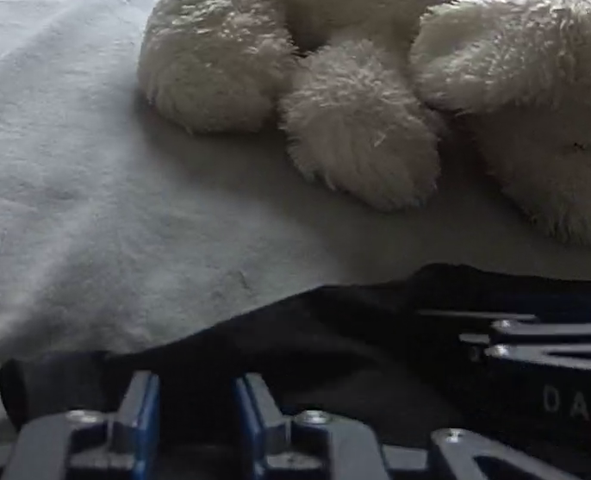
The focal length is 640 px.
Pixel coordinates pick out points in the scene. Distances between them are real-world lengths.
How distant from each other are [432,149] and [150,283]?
13.1 centimetres

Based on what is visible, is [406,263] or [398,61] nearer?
[406,263]

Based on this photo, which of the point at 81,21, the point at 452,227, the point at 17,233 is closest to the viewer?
the point at 17,233

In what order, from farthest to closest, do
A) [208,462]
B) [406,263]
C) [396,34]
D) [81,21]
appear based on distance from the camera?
[81,21], [396,34], [406,263], [208,462]

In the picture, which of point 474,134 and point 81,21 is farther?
point 81,21

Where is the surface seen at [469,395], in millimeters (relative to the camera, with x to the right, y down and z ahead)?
(49, 43, 172)

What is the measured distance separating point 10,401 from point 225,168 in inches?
5.91

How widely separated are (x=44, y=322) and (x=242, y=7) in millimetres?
192

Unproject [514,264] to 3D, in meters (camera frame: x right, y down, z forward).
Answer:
(0.093, 0.010, 0.262)

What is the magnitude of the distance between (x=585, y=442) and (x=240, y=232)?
13.7cm

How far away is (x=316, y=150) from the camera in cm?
26.0

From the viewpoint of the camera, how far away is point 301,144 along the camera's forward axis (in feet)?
0.88

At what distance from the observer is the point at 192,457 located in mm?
142

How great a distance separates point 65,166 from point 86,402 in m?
0.12

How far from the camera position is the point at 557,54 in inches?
9.53

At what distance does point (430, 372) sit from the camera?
0.602 ft

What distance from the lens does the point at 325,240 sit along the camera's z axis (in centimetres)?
23.9

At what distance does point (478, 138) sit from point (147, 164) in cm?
15.5

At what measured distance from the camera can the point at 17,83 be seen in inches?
11.07

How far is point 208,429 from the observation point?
0.487 ft

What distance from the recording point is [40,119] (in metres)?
0.26

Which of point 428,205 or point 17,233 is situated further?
point 428,205

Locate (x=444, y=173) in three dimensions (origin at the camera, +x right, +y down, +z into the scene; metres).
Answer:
(0.074, -0.032, 0.309)
